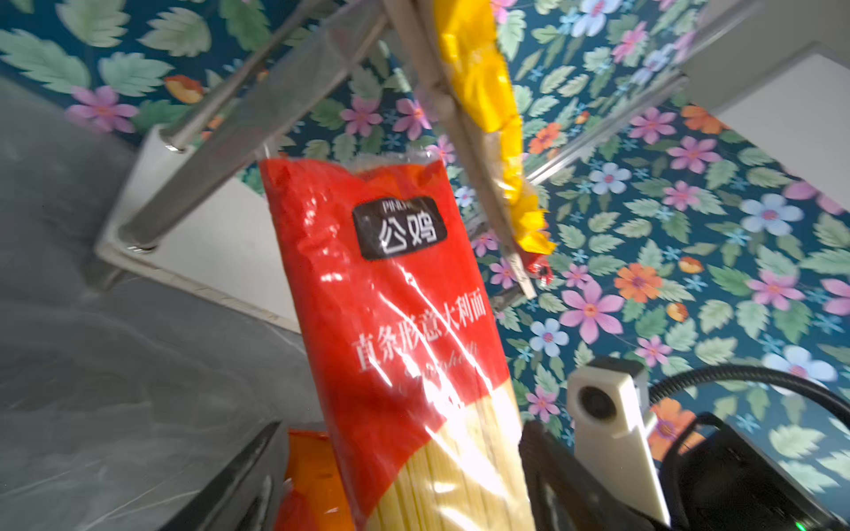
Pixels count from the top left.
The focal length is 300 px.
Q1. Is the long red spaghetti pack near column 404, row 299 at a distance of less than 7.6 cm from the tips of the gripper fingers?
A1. Yes.

